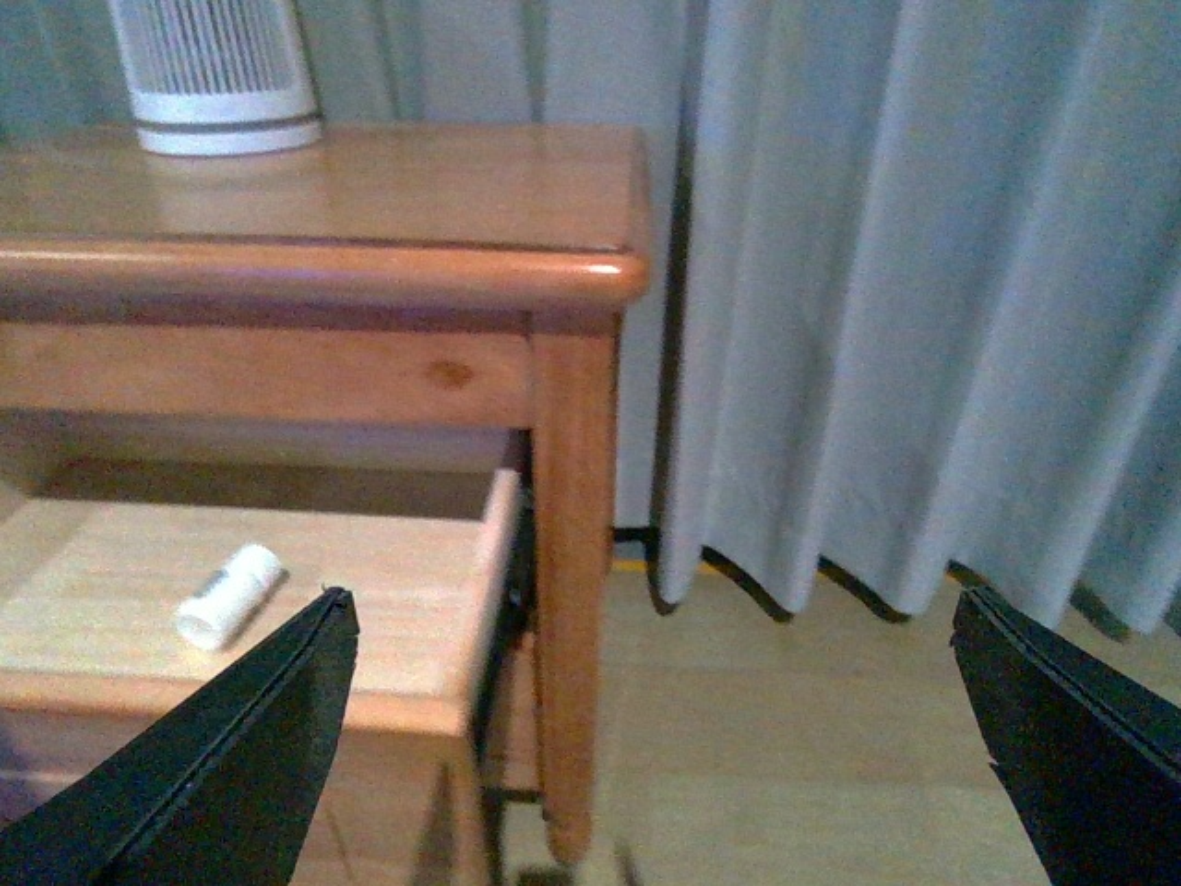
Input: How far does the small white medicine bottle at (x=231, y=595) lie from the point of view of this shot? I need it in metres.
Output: It's 0.382 metres away.
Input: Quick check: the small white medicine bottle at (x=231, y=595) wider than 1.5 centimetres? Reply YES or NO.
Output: YES.
